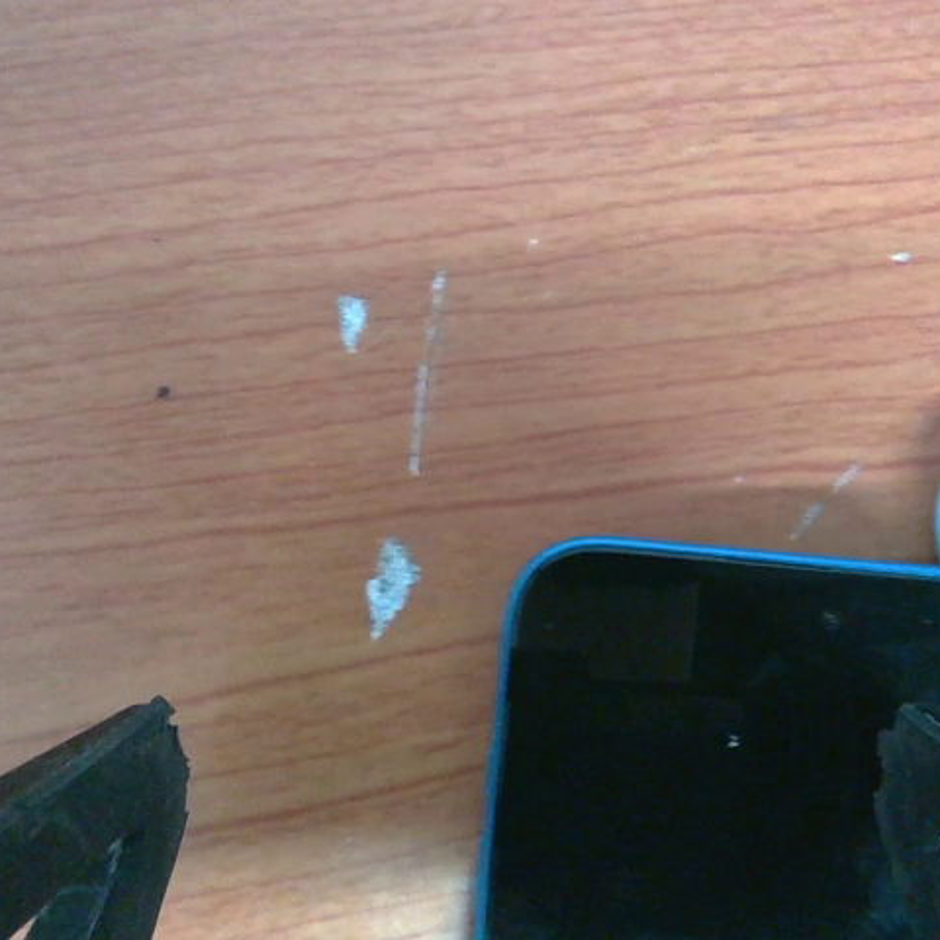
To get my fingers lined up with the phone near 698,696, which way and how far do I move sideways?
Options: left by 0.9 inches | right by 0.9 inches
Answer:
right by 0.9 inches
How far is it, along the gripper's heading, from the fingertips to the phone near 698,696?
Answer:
0.3 inches
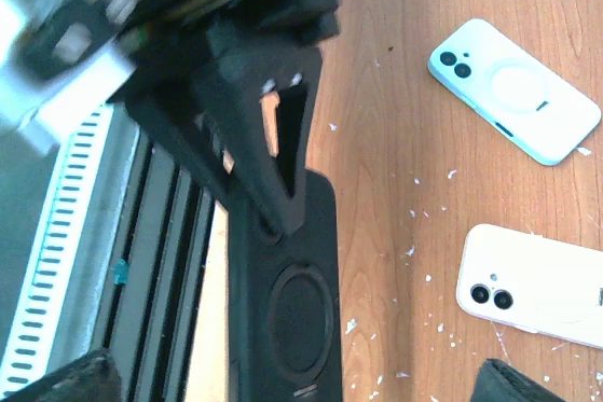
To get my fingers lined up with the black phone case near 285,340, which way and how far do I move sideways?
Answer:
Left by 0.2 inches
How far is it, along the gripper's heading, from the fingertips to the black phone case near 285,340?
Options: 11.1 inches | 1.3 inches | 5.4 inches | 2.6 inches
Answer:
2.6 inches
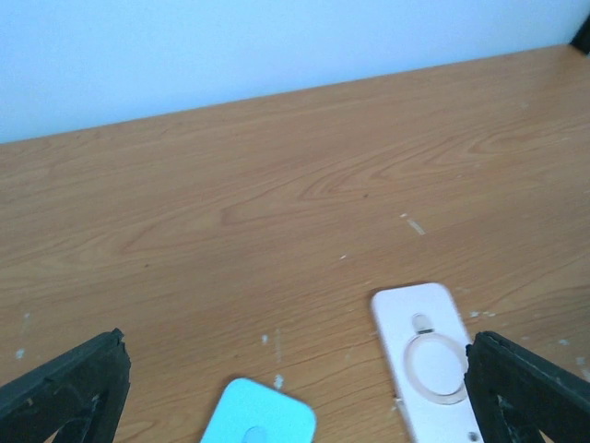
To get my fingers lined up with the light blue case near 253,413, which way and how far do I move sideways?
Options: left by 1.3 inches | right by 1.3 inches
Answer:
left by 1.3 inches
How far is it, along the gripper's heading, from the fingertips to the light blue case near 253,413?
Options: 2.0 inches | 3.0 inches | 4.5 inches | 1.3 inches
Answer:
4.5 inches
